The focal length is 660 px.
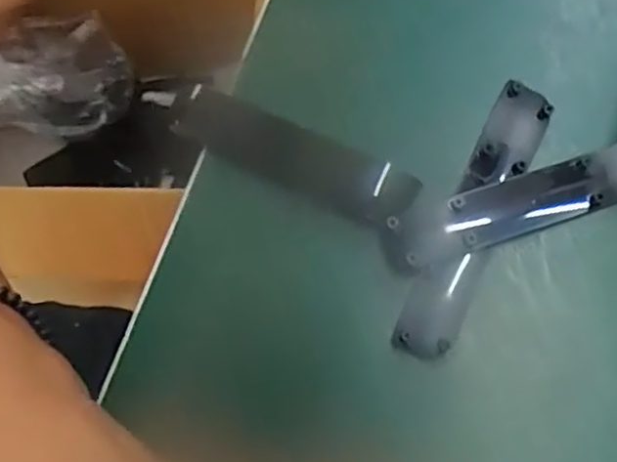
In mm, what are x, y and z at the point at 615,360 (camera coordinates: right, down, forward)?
(108, 46, 222)

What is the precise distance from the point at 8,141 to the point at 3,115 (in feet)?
0.20

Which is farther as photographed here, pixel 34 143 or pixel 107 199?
pixel 34 143

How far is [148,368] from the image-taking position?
0.24 metres

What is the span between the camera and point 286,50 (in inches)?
12.84

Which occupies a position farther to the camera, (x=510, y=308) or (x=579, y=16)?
(x=579, y=16)

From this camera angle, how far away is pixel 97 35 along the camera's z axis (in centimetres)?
99.5

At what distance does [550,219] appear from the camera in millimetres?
229

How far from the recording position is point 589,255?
229mm

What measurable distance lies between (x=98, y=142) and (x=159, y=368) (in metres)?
0.90

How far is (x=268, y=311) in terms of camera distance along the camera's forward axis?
0.25 m

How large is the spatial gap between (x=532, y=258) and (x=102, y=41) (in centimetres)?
91.0

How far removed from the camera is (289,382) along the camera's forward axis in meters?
0.24

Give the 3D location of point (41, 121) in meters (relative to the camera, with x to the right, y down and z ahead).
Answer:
(-0.393, -0.162, 1.029)

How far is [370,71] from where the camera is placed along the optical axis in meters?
0.34

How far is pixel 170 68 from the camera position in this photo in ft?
3.56

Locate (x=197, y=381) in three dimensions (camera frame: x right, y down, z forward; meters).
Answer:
(-0.040, 0.054, 0.243)

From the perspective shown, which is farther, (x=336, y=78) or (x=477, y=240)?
(x=336, y=78)

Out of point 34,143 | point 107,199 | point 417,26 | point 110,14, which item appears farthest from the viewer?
point 34,143

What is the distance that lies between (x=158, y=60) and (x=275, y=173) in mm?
872

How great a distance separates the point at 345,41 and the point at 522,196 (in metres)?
0.14

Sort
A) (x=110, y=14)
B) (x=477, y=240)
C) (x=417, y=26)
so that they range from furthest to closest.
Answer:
(x=110, y=14), (x=417, y=26), (x=477, y=240)

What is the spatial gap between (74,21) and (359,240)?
2.754 ft
